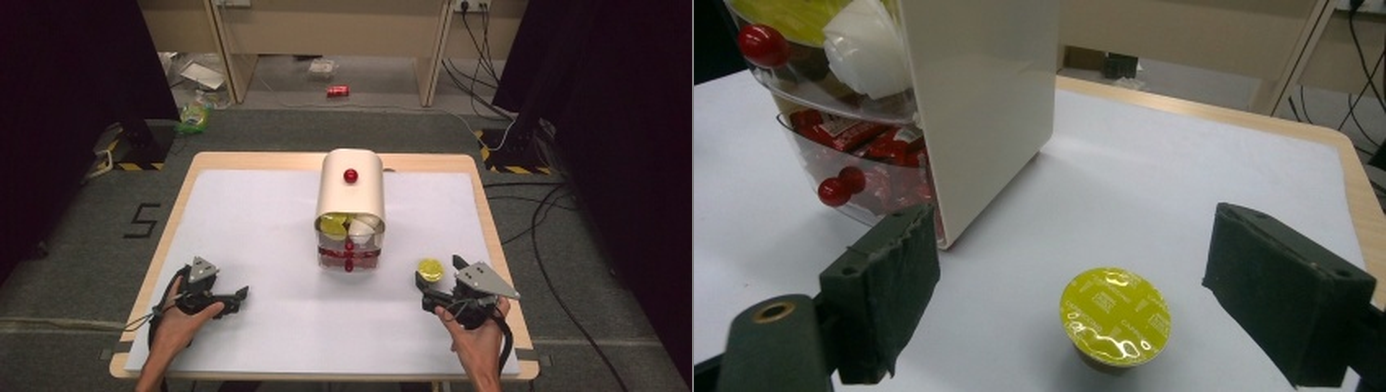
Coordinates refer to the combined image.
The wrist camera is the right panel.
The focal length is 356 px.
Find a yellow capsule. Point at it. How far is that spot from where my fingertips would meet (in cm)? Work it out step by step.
Where the fingertips would meet: pixel (1067, 216), depth: about 11.2 cm
Yellow capsule: pixel (1117, 319), depth: about 16.7 cm
Ahead = object depth - fingertip depth = 16.7 - 11.2 = 5.5 cm
Right of the fingertips: about 2.8 cm
Down from the fingertips: about 5.2 cm
Total distance = sqrt(ahead^2 + right^2 + down^2) = sqrt(5.5^2 + 2.8^2 + 5.2^2) = 8.1 cm
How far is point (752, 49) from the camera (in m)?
0.146
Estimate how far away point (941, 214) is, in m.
0.204
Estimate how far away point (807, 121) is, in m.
0.226
